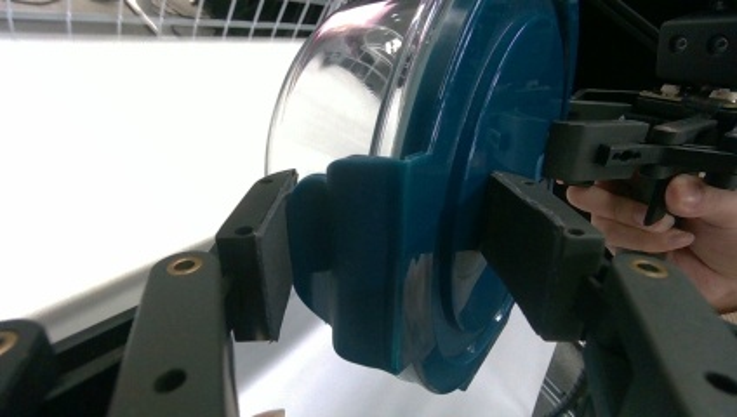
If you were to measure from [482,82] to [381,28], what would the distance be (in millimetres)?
36

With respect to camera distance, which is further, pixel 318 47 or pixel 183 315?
pixel 318 47

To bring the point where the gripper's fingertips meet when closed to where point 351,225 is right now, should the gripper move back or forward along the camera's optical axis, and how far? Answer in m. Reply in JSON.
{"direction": "back", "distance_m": 0.022}

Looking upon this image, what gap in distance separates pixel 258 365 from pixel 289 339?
40 millimetres

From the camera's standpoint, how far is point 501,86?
0.11 m

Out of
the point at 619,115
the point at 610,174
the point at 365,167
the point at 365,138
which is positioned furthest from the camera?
the point at 619,115

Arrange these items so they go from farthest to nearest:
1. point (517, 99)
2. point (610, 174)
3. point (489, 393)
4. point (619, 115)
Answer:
point (489, 393) → point (619, 115) → point (610, 174) → point (517, 99)

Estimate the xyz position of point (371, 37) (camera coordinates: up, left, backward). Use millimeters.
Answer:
(52, -1, -115)

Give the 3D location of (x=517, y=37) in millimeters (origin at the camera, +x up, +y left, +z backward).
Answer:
(48, -42, -106)

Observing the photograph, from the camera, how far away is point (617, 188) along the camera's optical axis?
226 millimetres

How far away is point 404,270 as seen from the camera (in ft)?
0.30

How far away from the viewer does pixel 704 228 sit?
0.21 meters

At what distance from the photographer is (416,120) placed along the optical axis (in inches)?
3.57

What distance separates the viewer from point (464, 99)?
0.09 meters

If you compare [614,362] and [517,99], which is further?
[517,99]

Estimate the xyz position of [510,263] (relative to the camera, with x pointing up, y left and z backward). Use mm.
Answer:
(-14, -37, -98)

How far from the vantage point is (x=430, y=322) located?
107 mm

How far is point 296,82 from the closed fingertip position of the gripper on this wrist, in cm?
7.3

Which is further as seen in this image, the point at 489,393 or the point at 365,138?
the point at 489,393

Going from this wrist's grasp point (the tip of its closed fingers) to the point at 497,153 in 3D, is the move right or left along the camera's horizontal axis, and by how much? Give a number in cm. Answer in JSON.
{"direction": "right", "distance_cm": 3.3}

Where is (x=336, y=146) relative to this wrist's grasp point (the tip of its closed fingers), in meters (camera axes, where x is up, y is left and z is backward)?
(0.021, 0.020, -0.006)

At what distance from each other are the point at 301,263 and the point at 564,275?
6.3 cm

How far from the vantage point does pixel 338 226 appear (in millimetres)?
91

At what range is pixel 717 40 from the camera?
7.43 inches

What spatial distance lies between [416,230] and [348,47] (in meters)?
0.07

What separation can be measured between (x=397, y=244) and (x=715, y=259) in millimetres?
240

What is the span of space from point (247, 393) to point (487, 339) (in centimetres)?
24.9
